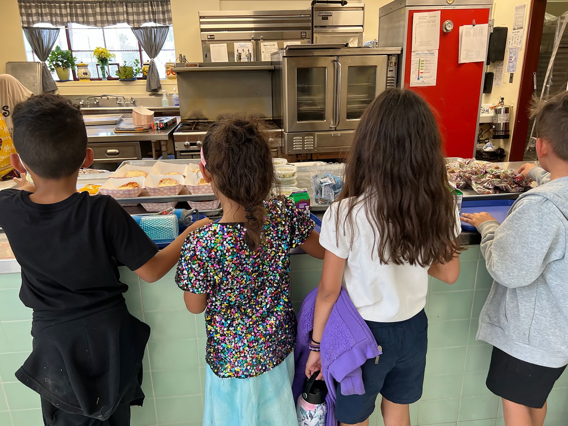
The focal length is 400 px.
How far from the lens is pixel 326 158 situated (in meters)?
3.48

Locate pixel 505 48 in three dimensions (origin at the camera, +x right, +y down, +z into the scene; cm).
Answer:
(226, -168, 405)

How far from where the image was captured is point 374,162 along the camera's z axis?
846 millimetres

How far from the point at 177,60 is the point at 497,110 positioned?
416cm

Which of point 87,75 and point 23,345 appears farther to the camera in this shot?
point 87,75

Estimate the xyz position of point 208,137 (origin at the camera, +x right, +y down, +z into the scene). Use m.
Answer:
(-0.18, -0.18, 0.92)

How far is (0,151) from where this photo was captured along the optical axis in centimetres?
204

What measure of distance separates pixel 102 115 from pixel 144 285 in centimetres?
481

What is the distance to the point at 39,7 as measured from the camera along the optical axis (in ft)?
19.0

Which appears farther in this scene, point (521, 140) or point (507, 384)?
point (521, 140)

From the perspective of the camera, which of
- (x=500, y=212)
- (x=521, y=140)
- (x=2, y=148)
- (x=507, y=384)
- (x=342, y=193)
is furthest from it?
(x=521, y=140)

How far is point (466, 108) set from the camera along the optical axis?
3268mm

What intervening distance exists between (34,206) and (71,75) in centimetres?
634

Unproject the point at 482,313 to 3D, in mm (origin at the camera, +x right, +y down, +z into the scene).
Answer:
(593, 300, 1182)

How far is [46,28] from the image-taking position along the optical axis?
593 cm

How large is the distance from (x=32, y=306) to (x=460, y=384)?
1.38 metres

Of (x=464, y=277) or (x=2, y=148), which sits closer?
(x=464, y=277)

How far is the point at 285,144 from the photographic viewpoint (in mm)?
3326

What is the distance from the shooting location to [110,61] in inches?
247

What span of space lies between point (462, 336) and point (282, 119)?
2479mm

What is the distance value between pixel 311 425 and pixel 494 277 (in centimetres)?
65

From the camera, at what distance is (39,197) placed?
2.98ft

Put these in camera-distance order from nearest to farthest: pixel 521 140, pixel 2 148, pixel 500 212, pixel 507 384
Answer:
pixel 507 384
pixel 500 212
pixel 2 148
pixel 521 140
